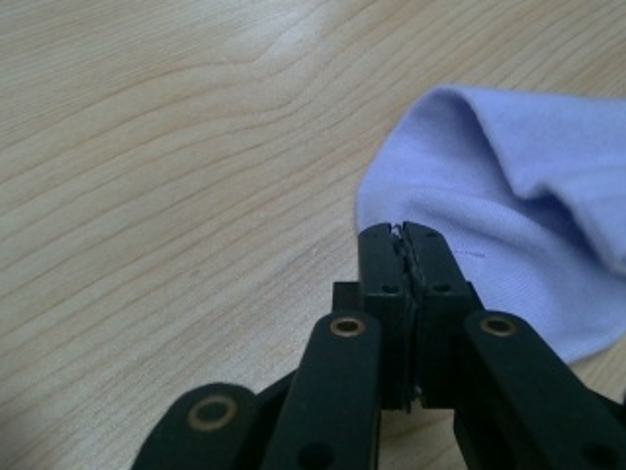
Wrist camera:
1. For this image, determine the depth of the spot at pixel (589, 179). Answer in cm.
9.4 cm
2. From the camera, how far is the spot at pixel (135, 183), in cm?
13.0 cm
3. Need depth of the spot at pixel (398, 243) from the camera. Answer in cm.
9.2 cm
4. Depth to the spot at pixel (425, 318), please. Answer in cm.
7.2 cm
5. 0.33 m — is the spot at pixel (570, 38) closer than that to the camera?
Yes
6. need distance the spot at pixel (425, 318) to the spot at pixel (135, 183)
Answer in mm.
97 mm
